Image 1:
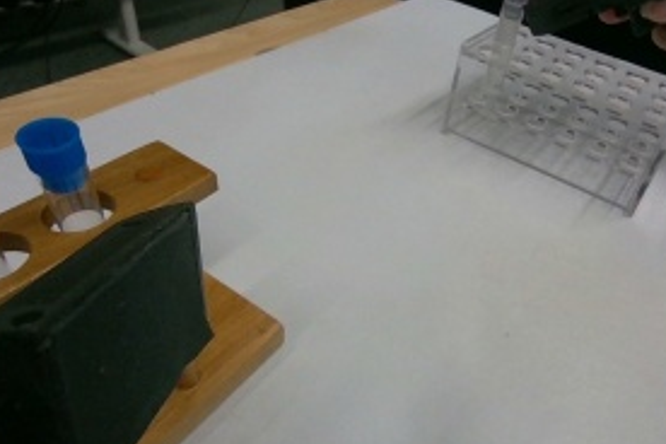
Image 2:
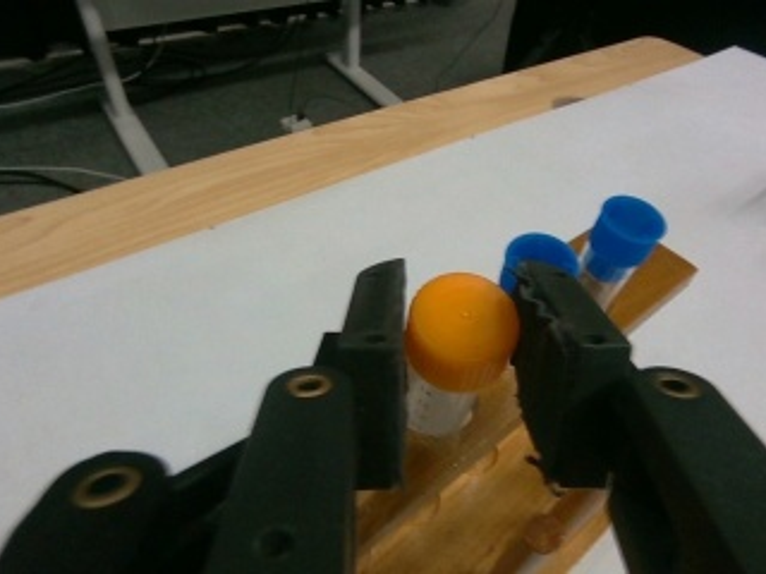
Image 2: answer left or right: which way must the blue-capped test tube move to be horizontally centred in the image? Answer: Left
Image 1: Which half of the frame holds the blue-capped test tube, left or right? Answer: Left
